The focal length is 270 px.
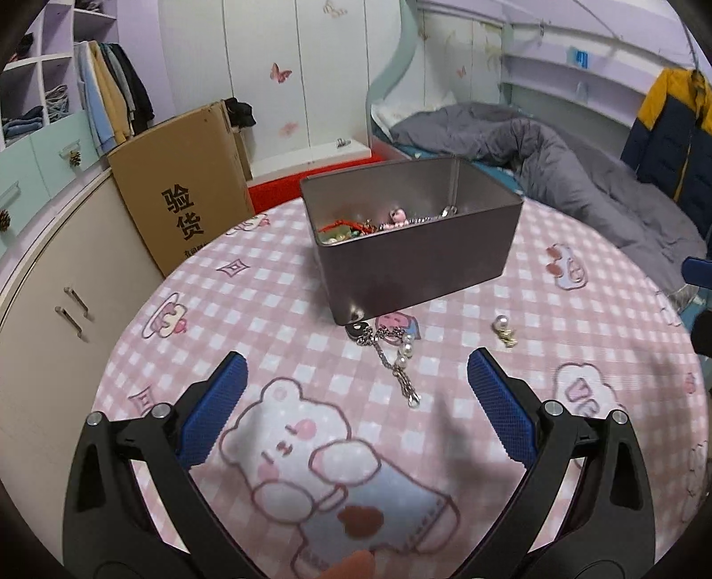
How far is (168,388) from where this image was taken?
148 mm

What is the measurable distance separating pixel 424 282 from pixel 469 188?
0.105 meters

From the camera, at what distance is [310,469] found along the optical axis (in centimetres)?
11.5

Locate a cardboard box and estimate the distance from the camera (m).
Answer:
(183,183), 0.762 m

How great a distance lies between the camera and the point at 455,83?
58.35 inches

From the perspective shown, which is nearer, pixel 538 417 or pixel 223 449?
pixel 538 417

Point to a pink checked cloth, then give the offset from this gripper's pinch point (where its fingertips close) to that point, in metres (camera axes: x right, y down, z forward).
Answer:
(285, 312), offset (-0.053, -0.008, 0.064)

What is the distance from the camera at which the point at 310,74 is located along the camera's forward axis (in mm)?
1225

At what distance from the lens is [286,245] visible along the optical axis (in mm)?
251

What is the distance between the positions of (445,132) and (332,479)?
1.381 metres

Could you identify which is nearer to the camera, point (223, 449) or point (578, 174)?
point (223, 449)

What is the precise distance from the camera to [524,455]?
5.7 cm

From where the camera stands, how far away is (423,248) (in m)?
0.156

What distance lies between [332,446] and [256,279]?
149 mm

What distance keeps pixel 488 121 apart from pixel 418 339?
144.2 centimetres

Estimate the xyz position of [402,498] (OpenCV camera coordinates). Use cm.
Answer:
(2.1, 10.9, 10.1)

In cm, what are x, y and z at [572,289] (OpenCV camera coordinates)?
(18.3, 1.3, 18.2)

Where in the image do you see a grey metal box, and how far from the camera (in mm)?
[414, 254], 157 mm

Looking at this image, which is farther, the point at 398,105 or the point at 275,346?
the point at 398,105

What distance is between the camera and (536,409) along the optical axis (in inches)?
2.55

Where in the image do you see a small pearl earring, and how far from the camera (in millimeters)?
[504, 328], 163 millimeters
